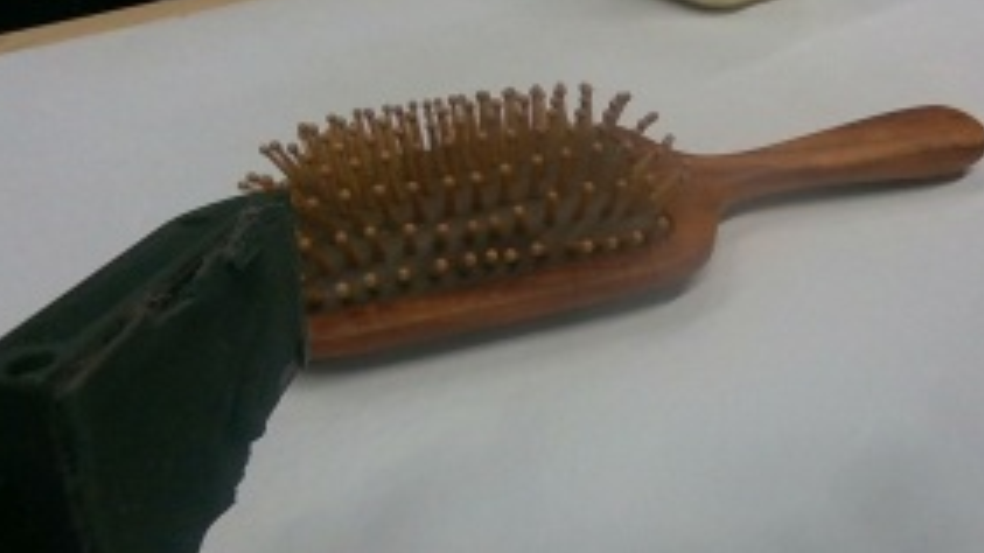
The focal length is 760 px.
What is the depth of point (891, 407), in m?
0.18
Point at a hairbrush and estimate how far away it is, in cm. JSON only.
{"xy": [499, 208], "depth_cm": 19.9}
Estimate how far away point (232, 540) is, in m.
0.16
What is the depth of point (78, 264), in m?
0.23
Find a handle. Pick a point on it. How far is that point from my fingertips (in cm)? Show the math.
Where the fingertips would meet: at (673, 206), depth ≈ 11.2 cm
Handle: at (919, 145), depth ≈ 25.0 cm
Forward = object depth - fingertip depth = 25.0 - 11.2 = 13.8 cm
Right of the fingertips ≈ 9.3 cm
Down from the fingertips ≈ -1.8 cm
Straight-line distance = √(forward² + right² + down²) = √(13.8² + 9.3² + (-1.8)²) = 16.7 cm
